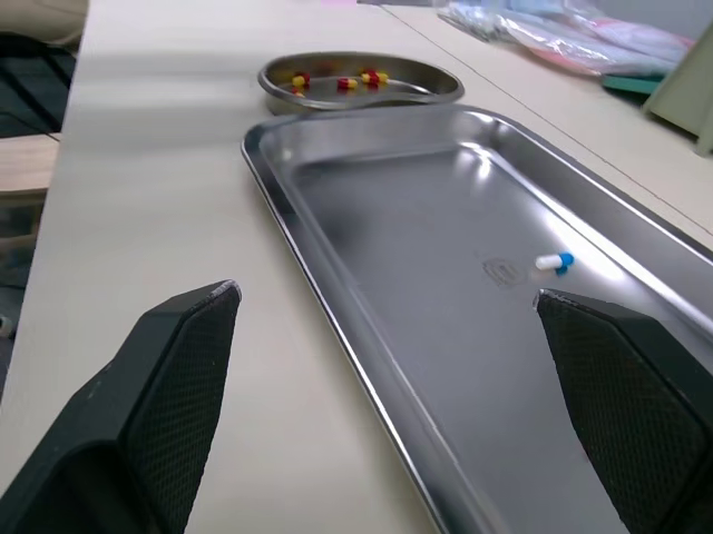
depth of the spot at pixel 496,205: 11.2 in
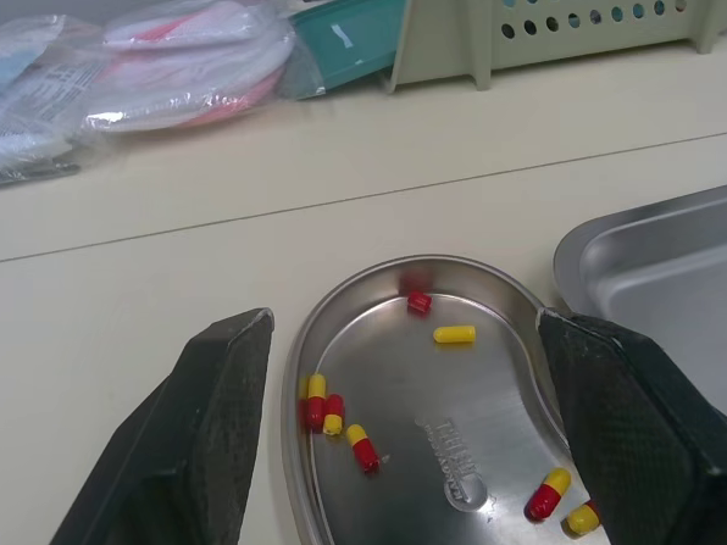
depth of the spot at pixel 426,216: 11.5 in
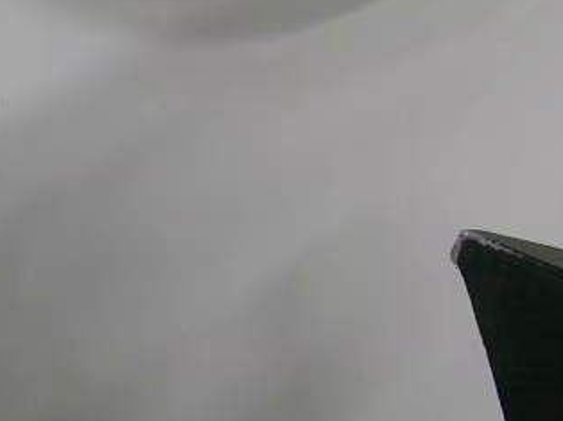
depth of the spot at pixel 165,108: 5.9 in
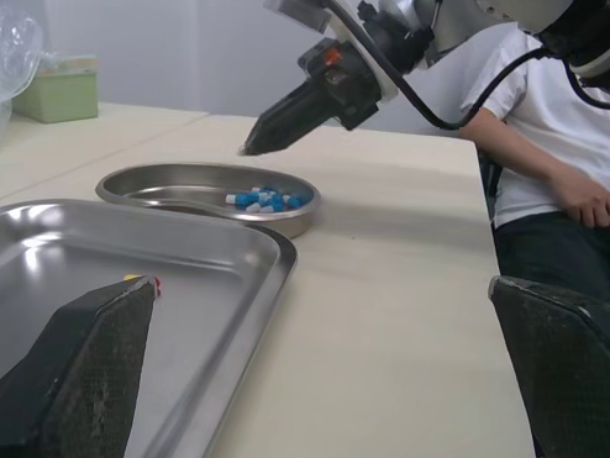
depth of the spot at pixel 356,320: 10.3 in
